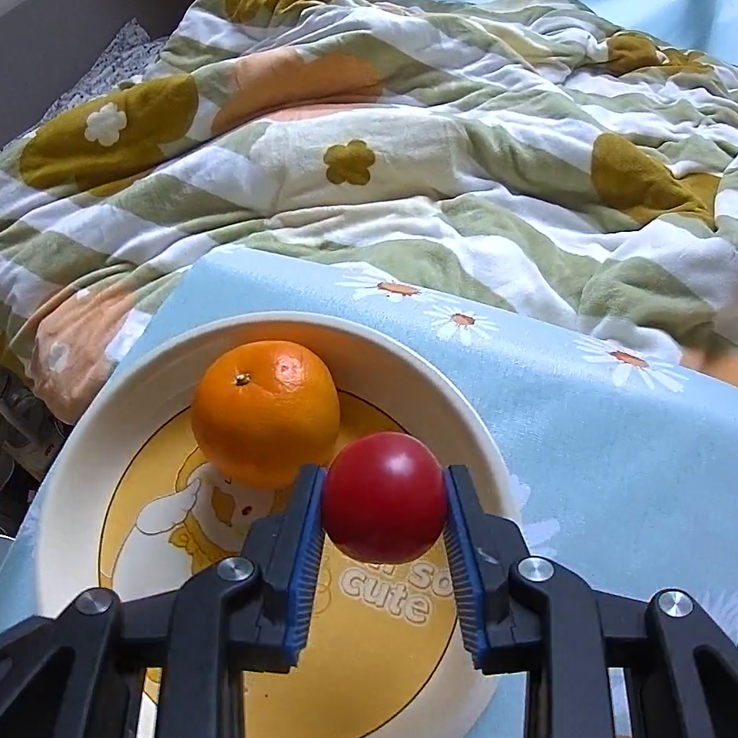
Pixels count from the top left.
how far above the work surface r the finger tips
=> The tips are 0.058 meters up.
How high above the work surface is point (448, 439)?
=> Its height is 0.027 meters.
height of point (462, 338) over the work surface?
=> Its height is 0.000 meters.
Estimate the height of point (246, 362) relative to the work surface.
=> It's 0.052 meters up.
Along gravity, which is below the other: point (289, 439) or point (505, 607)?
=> Point (289, 439) is lower.
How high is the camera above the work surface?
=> It's 0.186 meters up.
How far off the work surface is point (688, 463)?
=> It's 0.000 meters up.
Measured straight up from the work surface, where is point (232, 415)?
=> It's 0.051 meters up.
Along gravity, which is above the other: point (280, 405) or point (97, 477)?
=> Point (280, 405) is higher.
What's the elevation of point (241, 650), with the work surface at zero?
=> Its height is 0.111 meters.
